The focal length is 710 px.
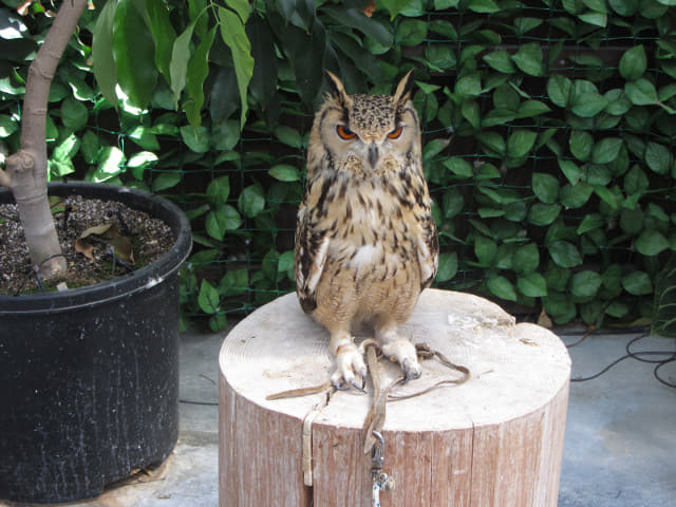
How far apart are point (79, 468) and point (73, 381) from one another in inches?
12.4

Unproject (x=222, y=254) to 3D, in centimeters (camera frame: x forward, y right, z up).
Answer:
(306, -50, 0)

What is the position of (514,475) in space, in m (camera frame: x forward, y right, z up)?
(1.42, 0.35, -0.45)

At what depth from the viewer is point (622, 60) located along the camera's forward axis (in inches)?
111

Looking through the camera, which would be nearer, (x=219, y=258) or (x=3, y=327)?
(x=3, y=327)

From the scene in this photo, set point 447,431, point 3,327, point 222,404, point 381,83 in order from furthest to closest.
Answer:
point 381,83 > point 3,327 > point 222,404 > point 447,431

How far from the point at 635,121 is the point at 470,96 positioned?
0.71 m

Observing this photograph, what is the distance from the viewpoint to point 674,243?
9.96 feet

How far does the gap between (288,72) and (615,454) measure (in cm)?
181

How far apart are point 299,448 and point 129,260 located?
1.07 meters

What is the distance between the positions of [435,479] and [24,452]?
1.33 m

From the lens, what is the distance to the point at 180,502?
2.29 meters

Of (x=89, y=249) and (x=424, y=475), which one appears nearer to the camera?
(x=424, y=475)

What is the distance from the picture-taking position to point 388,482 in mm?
1326

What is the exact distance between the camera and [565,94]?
2826 millimetres

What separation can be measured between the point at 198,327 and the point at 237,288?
307 millimetres

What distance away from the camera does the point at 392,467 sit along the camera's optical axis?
1345 mm

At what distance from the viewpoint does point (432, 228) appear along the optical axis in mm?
1622

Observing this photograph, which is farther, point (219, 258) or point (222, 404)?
point (219, 258)

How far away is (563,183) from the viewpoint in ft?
10.0

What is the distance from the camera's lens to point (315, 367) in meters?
1.61

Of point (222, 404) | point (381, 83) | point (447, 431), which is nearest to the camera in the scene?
point (447, 431)

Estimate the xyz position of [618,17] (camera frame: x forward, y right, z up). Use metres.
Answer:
(2.85, 1.13, 0.95)
